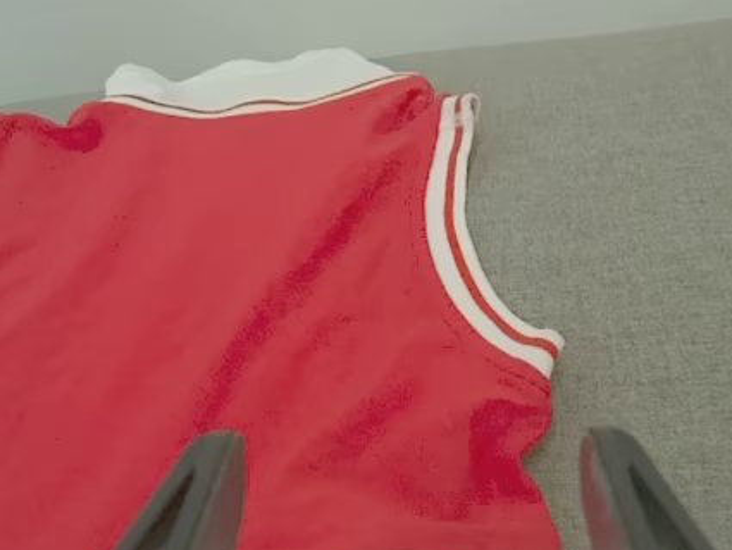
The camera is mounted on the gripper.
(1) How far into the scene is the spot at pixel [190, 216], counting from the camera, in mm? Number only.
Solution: 329
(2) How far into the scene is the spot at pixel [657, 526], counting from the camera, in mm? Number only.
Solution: 87
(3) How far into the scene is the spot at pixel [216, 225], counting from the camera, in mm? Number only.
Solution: 321
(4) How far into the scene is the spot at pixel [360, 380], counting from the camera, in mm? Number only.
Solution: 238
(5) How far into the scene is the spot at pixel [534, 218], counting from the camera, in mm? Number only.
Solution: 294
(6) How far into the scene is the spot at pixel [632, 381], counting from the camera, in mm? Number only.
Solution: 229
